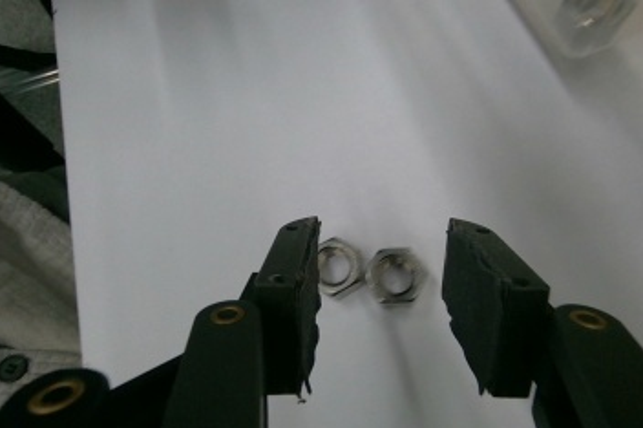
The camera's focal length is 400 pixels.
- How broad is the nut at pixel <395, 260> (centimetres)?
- Roughly 2.1 centimetres.
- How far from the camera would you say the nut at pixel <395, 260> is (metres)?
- Approximately 0.155 metres.
